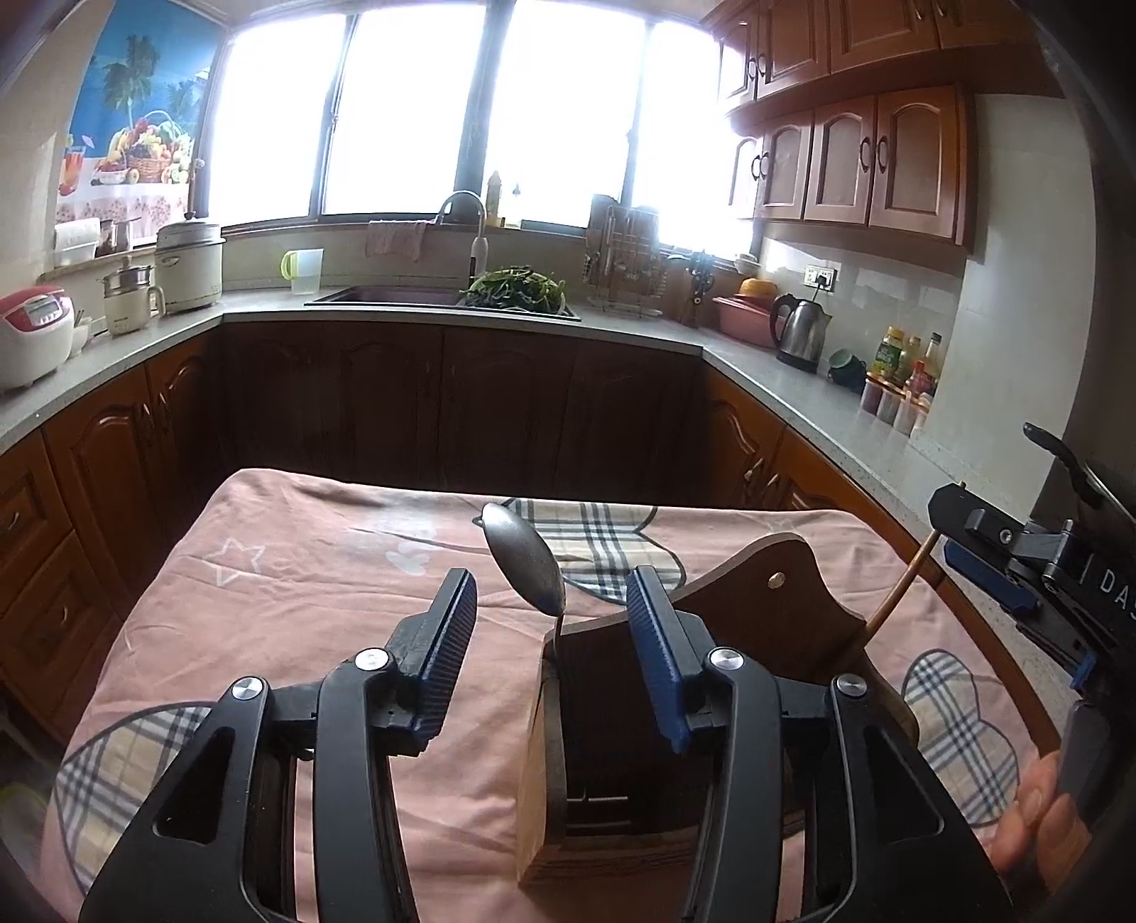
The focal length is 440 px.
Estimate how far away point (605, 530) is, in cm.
42.1
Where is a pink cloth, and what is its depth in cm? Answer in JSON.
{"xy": [293, 571], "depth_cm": 30.5}
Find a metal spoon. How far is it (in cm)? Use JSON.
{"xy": [522, 556], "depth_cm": 10.6}
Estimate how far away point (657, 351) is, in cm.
115.3
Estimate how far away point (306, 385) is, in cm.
111.3
